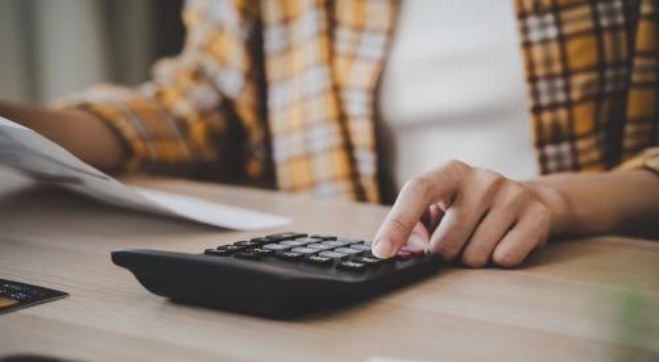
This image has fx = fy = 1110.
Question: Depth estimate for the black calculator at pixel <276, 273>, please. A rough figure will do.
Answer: Around 56 centimetres.

